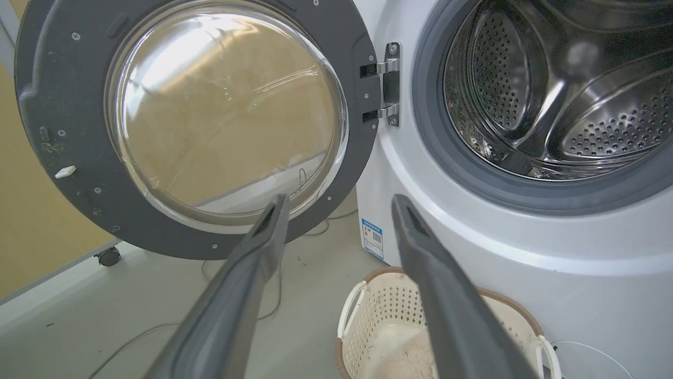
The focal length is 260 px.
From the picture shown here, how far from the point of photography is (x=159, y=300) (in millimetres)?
689

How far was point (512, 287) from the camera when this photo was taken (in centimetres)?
42.2

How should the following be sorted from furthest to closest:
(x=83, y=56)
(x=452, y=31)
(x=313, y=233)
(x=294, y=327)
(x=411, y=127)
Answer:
1. (x=313, y=233)
2. (x=294, y=327)
3. (x=411, y=127)
4. (x=452, y=31)
5. (x=83, y=56)

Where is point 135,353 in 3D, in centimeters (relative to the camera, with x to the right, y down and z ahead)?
(-45.9, 37.7, 56.5)

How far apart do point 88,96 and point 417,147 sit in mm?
467

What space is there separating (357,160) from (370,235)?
280mm

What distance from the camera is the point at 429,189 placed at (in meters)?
0.488

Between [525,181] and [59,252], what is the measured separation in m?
1.200

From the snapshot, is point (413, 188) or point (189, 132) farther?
point (413, 188)

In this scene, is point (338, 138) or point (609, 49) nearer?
point (338, 138)

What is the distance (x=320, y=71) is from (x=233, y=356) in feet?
1.127

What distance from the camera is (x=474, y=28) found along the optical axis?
64.4cm

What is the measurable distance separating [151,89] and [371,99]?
30.7 centimetres

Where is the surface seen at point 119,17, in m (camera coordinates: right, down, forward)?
(-0.223, -0.177, 0.252)

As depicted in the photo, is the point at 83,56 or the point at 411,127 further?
the point at 411,127

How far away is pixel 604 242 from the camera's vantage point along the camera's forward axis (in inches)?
12.29

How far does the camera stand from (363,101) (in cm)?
42.1

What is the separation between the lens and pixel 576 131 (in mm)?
574

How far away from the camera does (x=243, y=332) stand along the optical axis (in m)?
0.066

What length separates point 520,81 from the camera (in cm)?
61.8

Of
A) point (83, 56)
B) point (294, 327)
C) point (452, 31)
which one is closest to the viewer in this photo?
point (83, 56)

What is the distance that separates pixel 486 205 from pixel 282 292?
1.753 feet

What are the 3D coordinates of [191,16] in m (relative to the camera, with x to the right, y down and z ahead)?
(-0.158, -0.189, 0.274)
